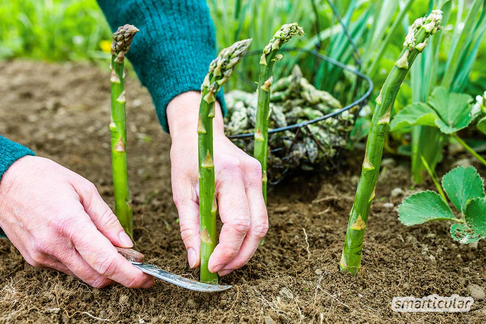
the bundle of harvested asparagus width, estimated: 148 mm
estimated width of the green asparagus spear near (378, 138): 14 mm
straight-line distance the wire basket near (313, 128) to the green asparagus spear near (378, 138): 247 mm
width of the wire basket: 171 mm
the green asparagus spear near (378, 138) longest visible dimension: 231 mm
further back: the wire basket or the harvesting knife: the wire basket
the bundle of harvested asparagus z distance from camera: 783 mm
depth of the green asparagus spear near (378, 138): 522 mm
